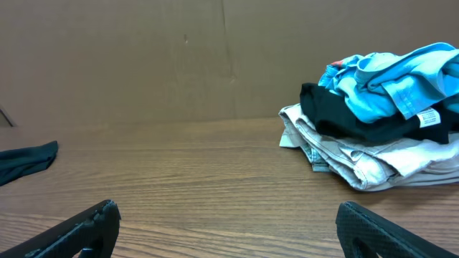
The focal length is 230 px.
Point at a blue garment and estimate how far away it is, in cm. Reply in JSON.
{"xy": [388, 83], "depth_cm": 29.9}
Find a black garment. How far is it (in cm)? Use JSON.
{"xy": [24, 161], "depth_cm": 53.2}
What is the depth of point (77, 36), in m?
0.61
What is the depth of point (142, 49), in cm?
59.6
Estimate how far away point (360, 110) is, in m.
0.32
